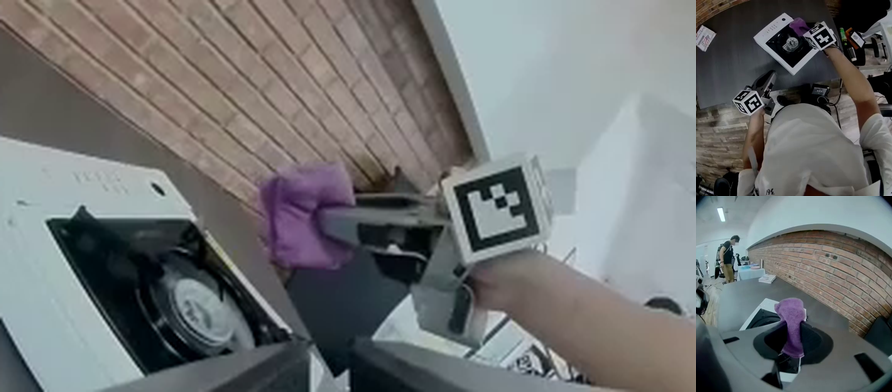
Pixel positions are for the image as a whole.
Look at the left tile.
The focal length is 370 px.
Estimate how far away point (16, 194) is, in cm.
21.2
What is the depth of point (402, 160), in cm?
123.1
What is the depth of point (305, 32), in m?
0.823
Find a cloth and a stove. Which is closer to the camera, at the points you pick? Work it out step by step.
Cloth: at (310, 213), depth ≈ 34.2 cm
Stove: at (25, 234), depth ≈ 20.1 cm
Comparison: 20.1 < 34.2
Closer to the camera: stove
